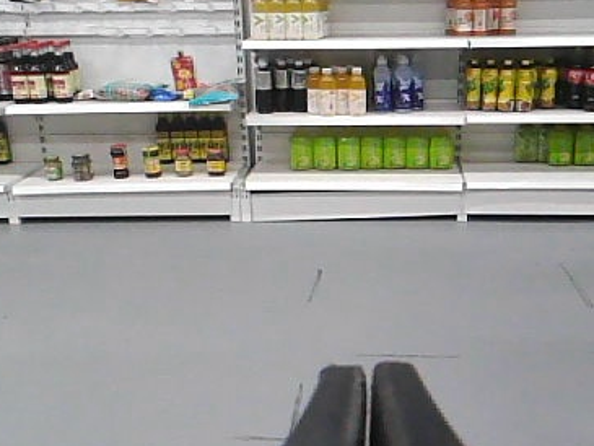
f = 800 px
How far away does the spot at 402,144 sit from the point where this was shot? ~3.34 metres
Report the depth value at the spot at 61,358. ~2.22 metres
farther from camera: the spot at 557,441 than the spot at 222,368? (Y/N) N
